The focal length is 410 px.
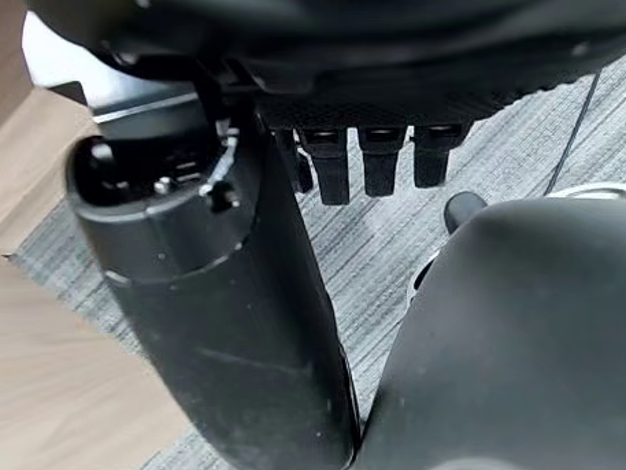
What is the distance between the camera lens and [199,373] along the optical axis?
0.072 m

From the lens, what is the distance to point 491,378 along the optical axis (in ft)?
0.209

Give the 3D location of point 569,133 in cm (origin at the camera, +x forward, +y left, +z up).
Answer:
(55.2, -35.0, 13.9)

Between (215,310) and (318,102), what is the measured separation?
3.7cm

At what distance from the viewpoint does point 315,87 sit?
0.059m

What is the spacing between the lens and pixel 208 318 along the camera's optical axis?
0.066 m

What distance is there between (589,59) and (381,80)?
28 mm

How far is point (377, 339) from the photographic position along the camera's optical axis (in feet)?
1.914

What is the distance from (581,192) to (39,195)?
2.517ft

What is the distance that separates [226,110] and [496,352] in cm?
5.7

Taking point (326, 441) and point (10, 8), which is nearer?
point (326, 441)

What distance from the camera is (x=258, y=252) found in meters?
0.065

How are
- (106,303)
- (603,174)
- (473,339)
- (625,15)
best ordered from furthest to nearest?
1. (106,303)
2. (603,174)
3. (473,339)
4. (625,15)

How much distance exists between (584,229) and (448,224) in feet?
1.725

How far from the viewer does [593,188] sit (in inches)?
21.29

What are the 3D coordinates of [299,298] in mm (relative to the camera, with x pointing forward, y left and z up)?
(75, 3, -11)

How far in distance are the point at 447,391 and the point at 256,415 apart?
0.119 feet

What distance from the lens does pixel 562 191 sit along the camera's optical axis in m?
0.549

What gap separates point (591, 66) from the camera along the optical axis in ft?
0.188

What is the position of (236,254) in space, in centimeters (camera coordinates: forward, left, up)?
(6.2, 1.1, -0.3)

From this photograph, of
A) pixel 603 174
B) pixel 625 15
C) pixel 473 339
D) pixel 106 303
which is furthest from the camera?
pixel 106 303

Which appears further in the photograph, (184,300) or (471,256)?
(471,256)
